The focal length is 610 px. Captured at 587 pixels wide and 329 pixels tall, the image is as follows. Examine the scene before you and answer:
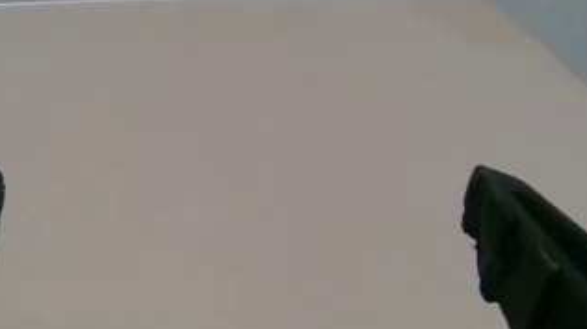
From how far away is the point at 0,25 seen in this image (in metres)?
0.576

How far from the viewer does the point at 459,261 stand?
1.271 feet

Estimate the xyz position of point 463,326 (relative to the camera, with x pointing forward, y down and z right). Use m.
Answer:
(0.350, 0.089, 0.091)

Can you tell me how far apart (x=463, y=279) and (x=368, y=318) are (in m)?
0.067

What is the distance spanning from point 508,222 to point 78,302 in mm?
282

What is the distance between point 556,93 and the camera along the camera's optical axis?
54.1 cm

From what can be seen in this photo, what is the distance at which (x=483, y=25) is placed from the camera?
625 mm

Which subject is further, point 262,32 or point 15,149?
point 262,32

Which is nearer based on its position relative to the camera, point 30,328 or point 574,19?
point 30,328

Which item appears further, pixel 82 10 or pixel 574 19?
pixel 574 19

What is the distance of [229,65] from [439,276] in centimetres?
26.8

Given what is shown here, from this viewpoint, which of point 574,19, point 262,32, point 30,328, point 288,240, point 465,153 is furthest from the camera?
point 574,19

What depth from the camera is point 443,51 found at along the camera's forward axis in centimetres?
58.3

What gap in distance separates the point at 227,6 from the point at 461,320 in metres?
0.409

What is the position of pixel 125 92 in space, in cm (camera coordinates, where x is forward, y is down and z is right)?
(50.1, -6.1, -14.3)

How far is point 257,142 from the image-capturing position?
460mm

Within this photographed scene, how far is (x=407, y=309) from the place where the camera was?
1.162 feet

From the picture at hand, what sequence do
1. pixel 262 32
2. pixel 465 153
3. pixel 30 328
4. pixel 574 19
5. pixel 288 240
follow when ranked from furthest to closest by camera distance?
pixel 574 19 → pixel 262 32 → pixel 465 153 → pixel 288 240 → pixel 30 328

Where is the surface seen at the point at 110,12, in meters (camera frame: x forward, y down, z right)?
(0.609, -0.156, -0.188)

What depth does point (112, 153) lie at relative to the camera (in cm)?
43.7

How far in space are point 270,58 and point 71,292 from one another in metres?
0.296

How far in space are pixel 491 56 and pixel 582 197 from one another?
0.594 ft

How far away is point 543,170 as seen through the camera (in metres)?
0.462
